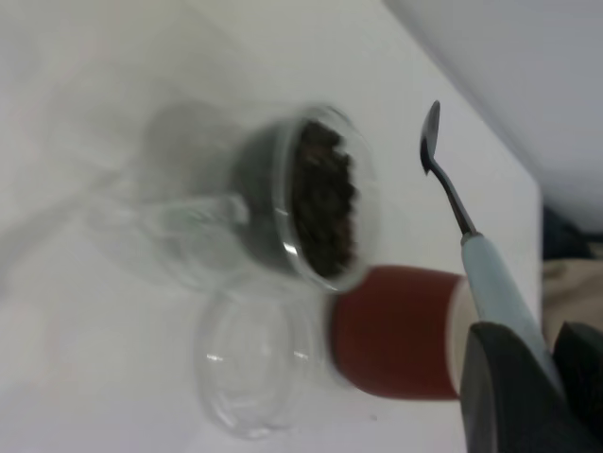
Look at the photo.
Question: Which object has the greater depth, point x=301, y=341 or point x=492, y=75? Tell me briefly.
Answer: Point x=492, y=75.

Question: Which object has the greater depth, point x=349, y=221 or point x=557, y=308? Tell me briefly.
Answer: Point x=557, y=308.

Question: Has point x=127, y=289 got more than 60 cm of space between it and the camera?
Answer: No.

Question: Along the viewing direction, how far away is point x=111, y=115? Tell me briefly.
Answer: Its depth is about 25.9 cm.

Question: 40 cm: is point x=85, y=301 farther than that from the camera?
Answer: No.

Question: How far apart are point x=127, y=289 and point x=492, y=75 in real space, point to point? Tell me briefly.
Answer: Estimated: 47.4 cm.

